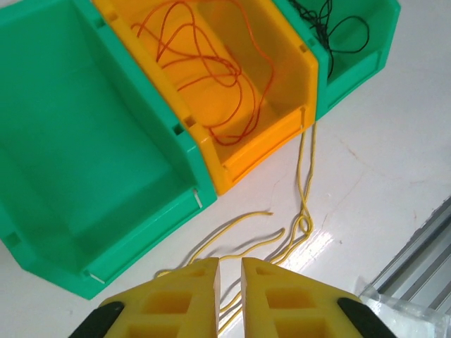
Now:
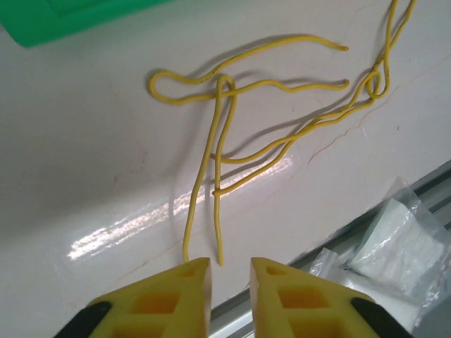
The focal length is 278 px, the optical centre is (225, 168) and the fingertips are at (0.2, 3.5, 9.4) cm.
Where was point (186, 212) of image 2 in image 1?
out of view
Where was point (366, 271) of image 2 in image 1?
out of view
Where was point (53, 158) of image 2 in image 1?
out of view
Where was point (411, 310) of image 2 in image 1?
out of view
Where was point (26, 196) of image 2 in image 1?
out of view
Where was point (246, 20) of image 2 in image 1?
[204, 222]
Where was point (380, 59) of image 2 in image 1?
[302, 207]
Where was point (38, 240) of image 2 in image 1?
out of view
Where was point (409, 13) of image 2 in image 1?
[312, 171]
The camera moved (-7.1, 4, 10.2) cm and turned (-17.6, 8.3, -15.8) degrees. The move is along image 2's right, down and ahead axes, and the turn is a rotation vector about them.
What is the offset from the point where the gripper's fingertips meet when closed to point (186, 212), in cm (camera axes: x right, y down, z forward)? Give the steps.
Same point in image 1: out of view, so can't triangulate
Depth by eye ≈ 15.6 cm
Right of the camera = (x - centre x) * depth / focal length = (186 - 225) * 15.6 / 278 = -2.2 cm
Down from the camera = (y - centre y) * depth / focal length = (212 - 168) * 15.6 / 278 = 2.5 cm
From the fingertips = (right, down, depth) - fingertips = (-2.2, 2.5, 15.6) - (0.2, 3.5, 9.4) = (-2.4, -1.0, 6.2) cm
Between the fingers? no
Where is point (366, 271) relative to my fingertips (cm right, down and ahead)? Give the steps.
Same point in image 1: out of view, so can't triangulate
Depth by eye ≈ 22.0 cm
Right of the camera = (x - centre x) * depth / focal length = (366 - 225) * 22.0 / 278 = 11.2 cm
Down from the camera = (y - centre y) * depth / focal length = (271 - 168) * 22.0 / 278 = 8.2 cm
From the fingertips = (right, down, depth) - fingertips = (11.2, 8.2, 22.0) - (0.2, 3.5, 9.4) = (11.0, 4.7, 12.6) cm
Between the fingers? no
